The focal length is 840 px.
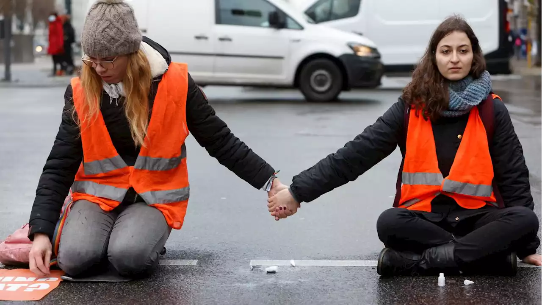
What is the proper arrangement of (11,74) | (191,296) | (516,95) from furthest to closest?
(11,74) > (516,95) > (191,296)

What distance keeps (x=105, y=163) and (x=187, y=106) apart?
494 mm

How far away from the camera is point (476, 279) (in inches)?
155

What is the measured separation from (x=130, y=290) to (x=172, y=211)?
0.53 meters

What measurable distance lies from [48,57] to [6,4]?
24.3 metres

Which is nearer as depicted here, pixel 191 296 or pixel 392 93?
pixel 191 296

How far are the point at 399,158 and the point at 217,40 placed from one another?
5.82 metres

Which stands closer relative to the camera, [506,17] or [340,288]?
[340,288]

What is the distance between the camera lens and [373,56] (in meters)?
13.4

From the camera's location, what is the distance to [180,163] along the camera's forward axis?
426 cm

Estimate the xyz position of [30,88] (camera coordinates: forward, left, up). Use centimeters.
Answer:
(1852, 527, 139)

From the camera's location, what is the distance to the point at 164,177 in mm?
4207

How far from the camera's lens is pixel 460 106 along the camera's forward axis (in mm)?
3977

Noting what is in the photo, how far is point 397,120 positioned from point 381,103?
375 inches

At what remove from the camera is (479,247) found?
3.90m

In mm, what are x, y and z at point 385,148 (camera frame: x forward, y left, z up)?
(4133, -561, 21)

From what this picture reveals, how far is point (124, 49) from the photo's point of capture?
13.0 ft

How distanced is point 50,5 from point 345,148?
73125mm

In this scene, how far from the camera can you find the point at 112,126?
163 inches

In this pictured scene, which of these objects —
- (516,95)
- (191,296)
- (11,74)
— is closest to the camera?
(191,296)

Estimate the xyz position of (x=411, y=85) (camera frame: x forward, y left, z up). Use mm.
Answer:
(4148, -690, 329)

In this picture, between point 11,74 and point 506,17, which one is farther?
point 11,74

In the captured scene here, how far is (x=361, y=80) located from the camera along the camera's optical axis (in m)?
13.4
